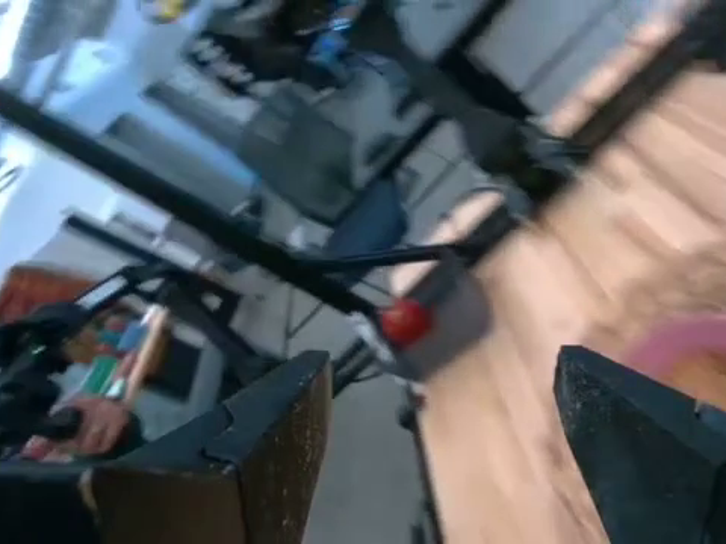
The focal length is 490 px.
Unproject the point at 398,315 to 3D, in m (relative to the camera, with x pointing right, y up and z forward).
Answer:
(0.059, -0.070, 0.793)

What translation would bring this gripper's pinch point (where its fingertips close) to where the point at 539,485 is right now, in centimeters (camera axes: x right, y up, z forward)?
(17.8, -22.0, 42.0)

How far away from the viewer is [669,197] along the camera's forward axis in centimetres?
57.9

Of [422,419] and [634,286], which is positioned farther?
[422,419]

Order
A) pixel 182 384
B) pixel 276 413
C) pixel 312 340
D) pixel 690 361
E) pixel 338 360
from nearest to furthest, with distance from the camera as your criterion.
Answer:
pixel 276 413 → pixel 690 361 → pixel 338 360 → pixel 182 384 → pixel 312 340

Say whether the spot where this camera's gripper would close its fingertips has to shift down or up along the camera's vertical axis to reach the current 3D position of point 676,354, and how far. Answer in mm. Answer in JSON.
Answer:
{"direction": "down", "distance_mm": 58}

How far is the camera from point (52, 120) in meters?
0.62

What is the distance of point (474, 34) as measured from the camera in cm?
112.5

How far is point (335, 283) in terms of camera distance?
83.1cm

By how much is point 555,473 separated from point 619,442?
1.663 ft

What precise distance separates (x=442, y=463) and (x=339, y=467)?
6.101 feet

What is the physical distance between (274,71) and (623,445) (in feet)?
1.31

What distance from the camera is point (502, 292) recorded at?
0.74 m

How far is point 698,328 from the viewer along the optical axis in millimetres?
409

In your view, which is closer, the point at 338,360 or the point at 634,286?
the point at 634,286

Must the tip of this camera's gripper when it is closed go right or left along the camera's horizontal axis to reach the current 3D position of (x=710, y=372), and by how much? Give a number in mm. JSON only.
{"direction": "right", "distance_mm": 283}

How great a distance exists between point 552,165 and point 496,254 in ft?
0.55

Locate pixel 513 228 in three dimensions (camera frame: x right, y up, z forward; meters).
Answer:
(0.253, 0.072, 0.803)

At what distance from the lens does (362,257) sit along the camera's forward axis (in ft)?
2.67

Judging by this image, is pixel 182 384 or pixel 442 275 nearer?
pixel 442 275

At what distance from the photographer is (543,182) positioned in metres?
0.76

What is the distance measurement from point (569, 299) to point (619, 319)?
0.286ft

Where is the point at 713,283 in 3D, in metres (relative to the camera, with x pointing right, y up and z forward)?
(0.366, -0.012, 0.479)

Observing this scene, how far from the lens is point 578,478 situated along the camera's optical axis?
0.49 m

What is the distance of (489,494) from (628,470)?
1.842 ft

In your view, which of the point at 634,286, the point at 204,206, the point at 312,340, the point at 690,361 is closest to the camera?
the point at 690,361

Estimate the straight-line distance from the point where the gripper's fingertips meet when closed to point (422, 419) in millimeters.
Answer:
673
